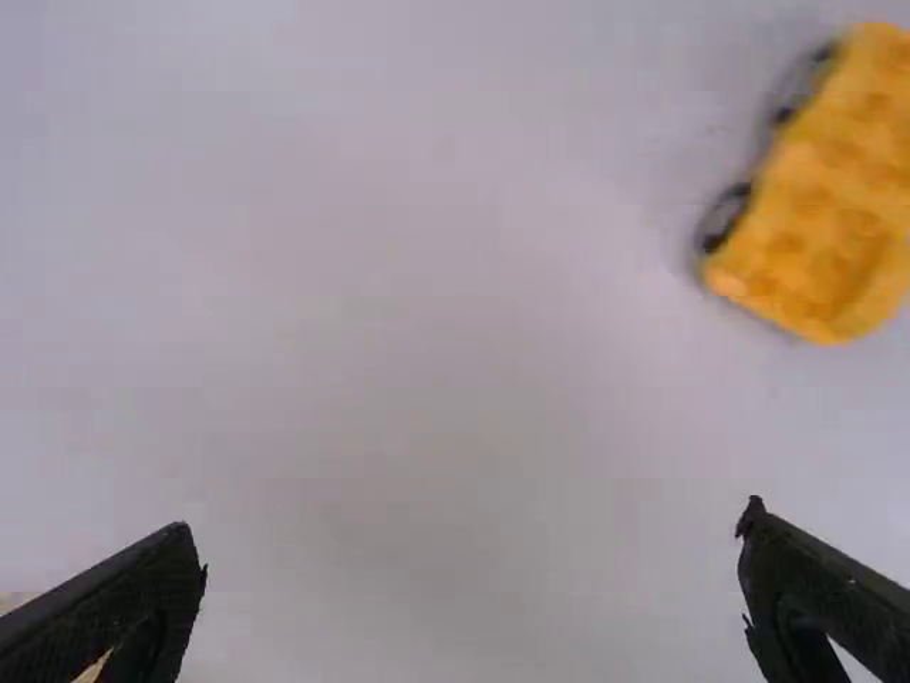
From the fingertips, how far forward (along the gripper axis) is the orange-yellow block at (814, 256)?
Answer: about 10 cm
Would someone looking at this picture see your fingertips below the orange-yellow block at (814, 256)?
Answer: yes
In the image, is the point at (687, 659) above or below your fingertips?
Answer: below
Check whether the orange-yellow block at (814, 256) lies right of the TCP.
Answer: yes
